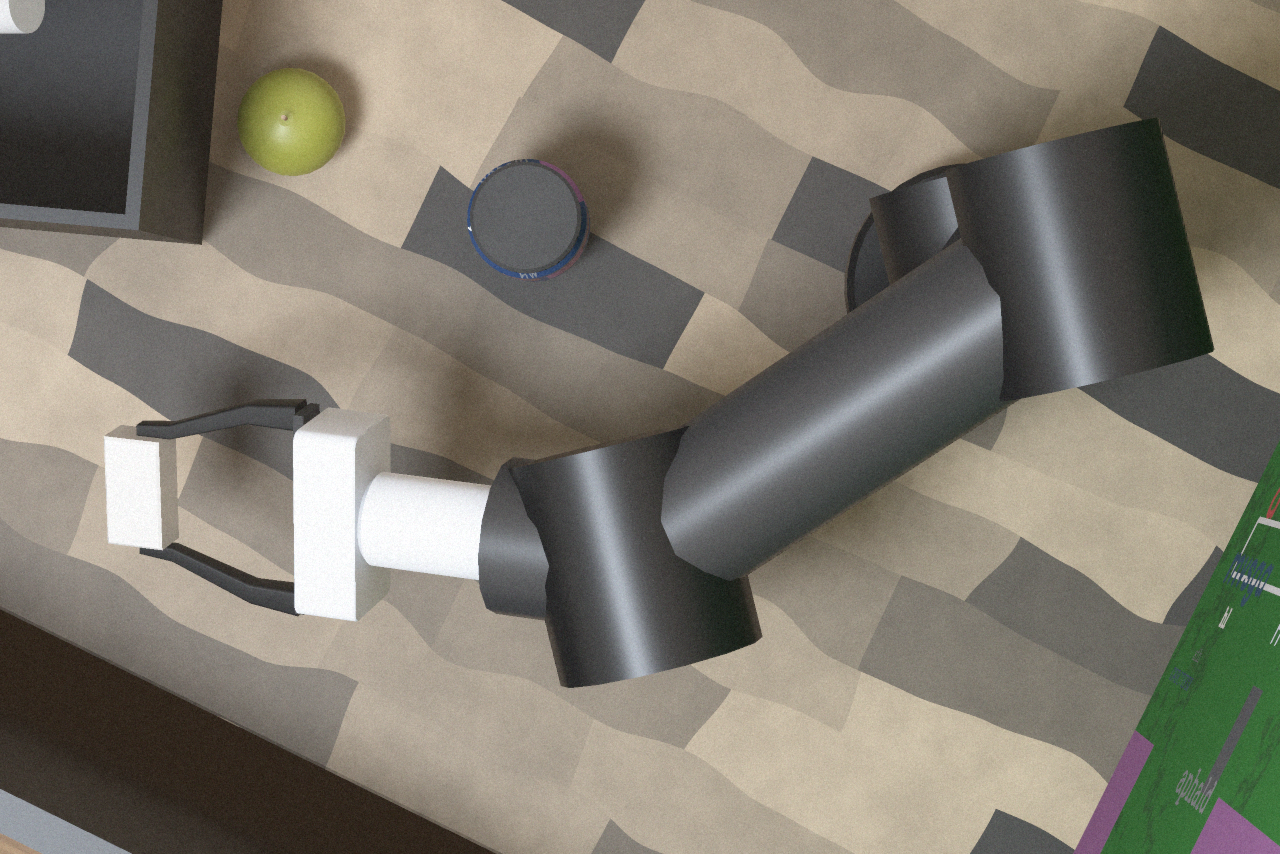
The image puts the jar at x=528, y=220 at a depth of 6 ft.
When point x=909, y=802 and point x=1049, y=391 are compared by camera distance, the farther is point x=909, y=802.
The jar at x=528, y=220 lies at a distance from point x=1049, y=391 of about 1 ft.
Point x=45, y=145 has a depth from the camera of 6 ft.
